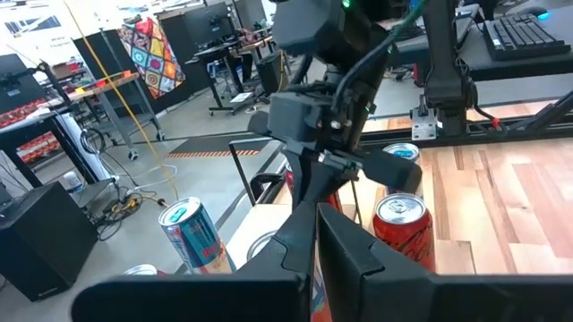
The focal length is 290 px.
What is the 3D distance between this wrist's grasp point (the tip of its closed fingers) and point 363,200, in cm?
46.0

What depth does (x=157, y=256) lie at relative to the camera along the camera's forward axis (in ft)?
6.42

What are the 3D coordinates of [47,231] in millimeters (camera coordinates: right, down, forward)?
(-1598, 449, 1899)

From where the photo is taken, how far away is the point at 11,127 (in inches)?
92.78

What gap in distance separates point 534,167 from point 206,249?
550mm

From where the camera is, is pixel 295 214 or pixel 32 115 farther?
pixel 32 115

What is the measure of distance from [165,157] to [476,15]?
3.32 m

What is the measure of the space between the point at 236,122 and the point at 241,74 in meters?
1.38

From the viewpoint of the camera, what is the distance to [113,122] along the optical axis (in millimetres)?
3610

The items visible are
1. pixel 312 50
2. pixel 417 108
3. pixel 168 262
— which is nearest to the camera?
pixel 312 50

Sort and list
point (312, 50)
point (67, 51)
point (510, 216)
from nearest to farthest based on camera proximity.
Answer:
point (312, 50), point (510, 216), point (67, 51)

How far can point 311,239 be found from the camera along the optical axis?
0.07 m

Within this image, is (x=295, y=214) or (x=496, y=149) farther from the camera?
(x=496, y=149)

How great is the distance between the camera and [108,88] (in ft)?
11.27

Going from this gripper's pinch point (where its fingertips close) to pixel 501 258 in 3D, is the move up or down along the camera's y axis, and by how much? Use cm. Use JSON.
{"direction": "down", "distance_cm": 10.4}

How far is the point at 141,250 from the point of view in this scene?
205.4 cm

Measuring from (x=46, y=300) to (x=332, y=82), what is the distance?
8.043 ft

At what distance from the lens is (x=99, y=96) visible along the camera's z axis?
348.0 cm

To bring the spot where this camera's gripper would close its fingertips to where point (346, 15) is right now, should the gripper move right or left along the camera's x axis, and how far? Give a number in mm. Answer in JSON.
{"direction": "right", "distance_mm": 33}

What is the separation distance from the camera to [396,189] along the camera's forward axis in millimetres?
235

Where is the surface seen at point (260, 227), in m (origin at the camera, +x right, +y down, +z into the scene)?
(-0.048, 0.109, 0.495)

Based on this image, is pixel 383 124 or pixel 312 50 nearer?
pixel 312 50

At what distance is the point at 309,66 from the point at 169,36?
5943mm

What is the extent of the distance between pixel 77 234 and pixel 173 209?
2356 millimetres

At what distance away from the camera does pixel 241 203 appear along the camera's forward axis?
2.23 m

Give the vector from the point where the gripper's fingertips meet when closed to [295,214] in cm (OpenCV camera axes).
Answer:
(-0.8, -0.3, -1.6)

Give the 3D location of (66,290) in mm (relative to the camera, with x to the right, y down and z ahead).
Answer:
(-1467, 836, 1891)
